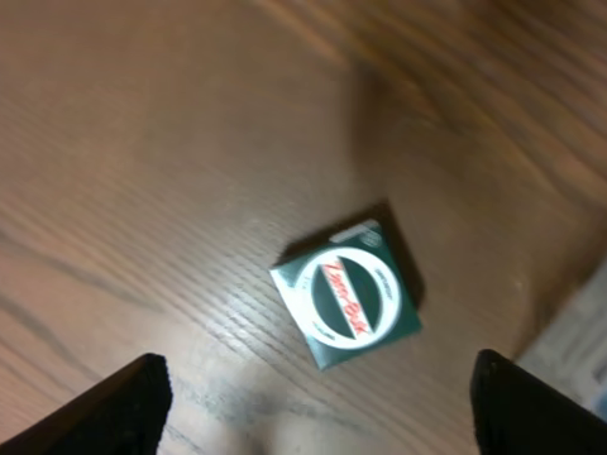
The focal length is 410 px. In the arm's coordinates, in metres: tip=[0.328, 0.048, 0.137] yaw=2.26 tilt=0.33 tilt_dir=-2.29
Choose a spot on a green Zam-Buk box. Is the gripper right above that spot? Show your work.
Green Zam-Buk box: pixel (339, 283)
Where the gripper would land: (322, 262)
Offset right in the image ≈ 0.009 m
Offset up in the image ≈ -0.011 m
Image right, in the arm's axes = (cos(yaw), sin(yaw)) = (cos(2.26), sin(2.26)) = (-0.636, 0.772)
Image up, in the arm's axes = (-sin(yaw), cos(yaw)) = (-0.772, -0.636)
Move = offset right * image right + offset up * image up = 0.009 * (-0.636, 0.772) + (-0.011) * (-0.772, -0.636) = (0.003, 0.014) m
Goal = tip + move = (0.328, 0.048) + (0.003, 0.014) = (0.331, 0.062) m
Distance to move = sqrt(0.003^2 + 0.014^2) = 0.014 m
Lined up (within 0.02 m)? 0.014 < 0.02, so yes
